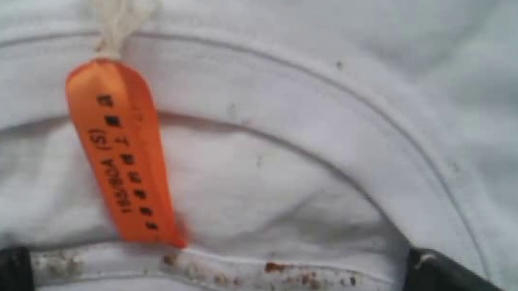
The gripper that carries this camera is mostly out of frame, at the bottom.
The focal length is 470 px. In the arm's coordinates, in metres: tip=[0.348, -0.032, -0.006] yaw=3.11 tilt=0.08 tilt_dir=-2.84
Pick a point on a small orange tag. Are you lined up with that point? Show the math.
Small orange tag: at (115, 118)
Spot straight below the gripper: (221, 271)
Gap right in the image ≈ -0.023 m
Gap up in the image ≈ 0.045 m
Image right, in the arm's axes = (cos(yaw), sin(yaw)) = (cos(3.11), sin(3.11)) = (-1.000, 0.032)
Image up, in the arm's axes = (-sin(yaw), cos(yaw)) = (-0.032, -1.000)
Move = gap right · image right + gap up · image up = -0.023 · (-1.000, 0.032) + 0.045 · (-0.032, -1.000) = (0.022, -0.046) m
New position = tip + move = (0.348, -0.032) + (0.022, -0.046) = (0.370, -0.078) m
Length of the move = √(0.022² + (-0.046)²) = 0.051 m
Lined up (within 0.02 m)? 0.051 ≥ 0.02, so no
